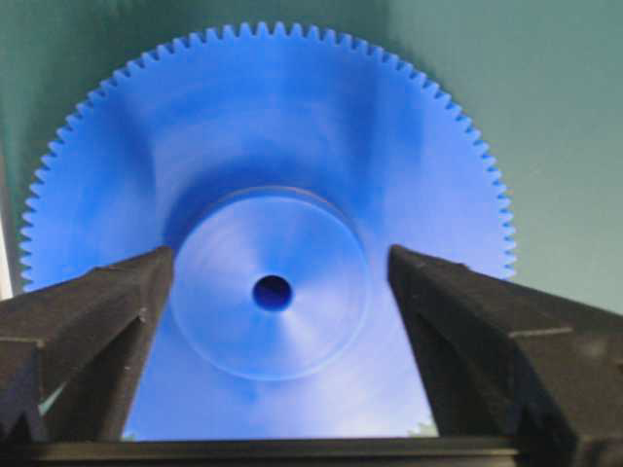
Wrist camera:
Measured in 3D, the distance from the spot at pixel <510, 67> to the spot at pixel <554, 33> is 1.7 centimetres.
The straight-line distance between the spot at pixel <17, 426> and the spot at pixel <469, 250> is 15.1 centimetres.
Of the spot at pixel <17, 426> and the spot at pixel <216, 206>, the one nearer the lens is the spot at pixel <17, 426>.
The Euclidean distance from the spot at pixel <335, 411> to the spot at pixel <216, 206> measures 8.4 centimetres.
The spot at pixel <576, 172> appears at a camera distance of 20.9 centimetres.
Looking through the camera, the spot at pixel <469, 250> is about 20.4 centimetres away.
